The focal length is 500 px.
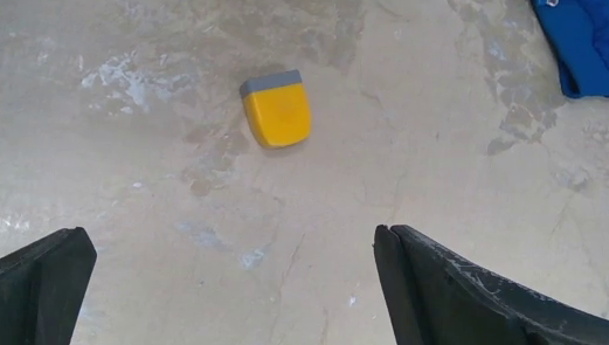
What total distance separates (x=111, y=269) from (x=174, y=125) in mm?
108

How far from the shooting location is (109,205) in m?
0.331

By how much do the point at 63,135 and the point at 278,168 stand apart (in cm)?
15.4

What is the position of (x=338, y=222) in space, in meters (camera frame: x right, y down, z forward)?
(0.025, 0.038, 0.394)

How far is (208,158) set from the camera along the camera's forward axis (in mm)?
360

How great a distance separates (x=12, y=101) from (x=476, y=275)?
315mm

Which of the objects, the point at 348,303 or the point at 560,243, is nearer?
the point at 348,303

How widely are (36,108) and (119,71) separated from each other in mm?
61

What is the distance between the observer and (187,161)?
0.354 m

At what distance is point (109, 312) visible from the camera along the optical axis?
12.75 inches

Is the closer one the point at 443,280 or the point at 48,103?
the point at 443,280

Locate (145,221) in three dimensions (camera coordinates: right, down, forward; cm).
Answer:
(-11.0, 3.4, 33.9)

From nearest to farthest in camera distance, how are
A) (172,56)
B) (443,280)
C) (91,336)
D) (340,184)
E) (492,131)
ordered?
(443,280) < (91,336) < (172,56) < (340,184) < (492,131)

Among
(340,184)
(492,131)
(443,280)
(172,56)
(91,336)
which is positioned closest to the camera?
(443,280)

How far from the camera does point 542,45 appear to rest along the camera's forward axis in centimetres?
49.8

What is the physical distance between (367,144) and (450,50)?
124 millimetres

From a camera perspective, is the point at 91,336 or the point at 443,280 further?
the point at 91,336

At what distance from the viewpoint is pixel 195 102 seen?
36.1 centimetres

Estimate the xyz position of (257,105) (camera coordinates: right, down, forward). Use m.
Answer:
(-0.034, -0.048, 0.357)

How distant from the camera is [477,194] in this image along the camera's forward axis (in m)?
0.448

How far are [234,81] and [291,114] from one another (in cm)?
5.1

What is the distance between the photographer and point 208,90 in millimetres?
365

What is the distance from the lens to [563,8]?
1.613 ft
